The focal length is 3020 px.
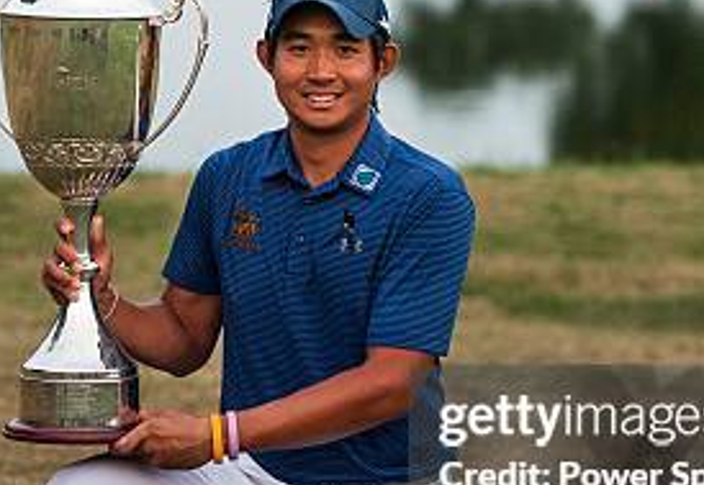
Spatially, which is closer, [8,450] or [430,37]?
[8,450]

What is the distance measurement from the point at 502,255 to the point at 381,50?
831 centimetres

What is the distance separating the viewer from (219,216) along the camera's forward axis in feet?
20.2

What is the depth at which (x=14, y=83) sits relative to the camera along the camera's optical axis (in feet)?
20.3

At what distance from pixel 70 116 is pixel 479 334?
645 cm

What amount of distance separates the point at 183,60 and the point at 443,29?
9.85 metres

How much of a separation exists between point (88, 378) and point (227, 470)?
0.37 metres

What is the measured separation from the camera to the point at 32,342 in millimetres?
12029

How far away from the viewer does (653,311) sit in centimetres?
1328

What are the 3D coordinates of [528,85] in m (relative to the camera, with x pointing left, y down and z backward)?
(-1.71, -1.52, -29.38)

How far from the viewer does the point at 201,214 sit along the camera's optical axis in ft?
20.5

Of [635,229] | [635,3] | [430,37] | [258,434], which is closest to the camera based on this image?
[258,434]

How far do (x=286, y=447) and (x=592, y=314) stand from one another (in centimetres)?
736

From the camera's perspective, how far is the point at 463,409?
417 inches

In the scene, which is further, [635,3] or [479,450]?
[635,3]

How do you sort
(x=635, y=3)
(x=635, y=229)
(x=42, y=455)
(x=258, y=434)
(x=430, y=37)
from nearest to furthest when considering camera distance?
(x=258, y=434)
(x=42, y=455)
(x=635, y=229)
(x=430, y=37)
(x=635, y=3)

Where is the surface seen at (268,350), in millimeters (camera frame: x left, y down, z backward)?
(169, 218, -6098)

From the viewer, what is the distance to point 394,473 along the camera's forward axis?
6146 mm

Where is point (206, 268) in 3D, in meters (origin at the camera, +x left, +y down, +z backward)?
(0.30, 0.05, -6.29)

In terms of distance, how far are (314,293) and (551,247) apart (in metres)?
8.59

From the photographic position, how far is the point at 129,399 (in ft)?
20.1

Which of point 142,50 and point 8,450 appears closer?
point 142,50

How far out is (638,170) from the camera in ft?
56.6
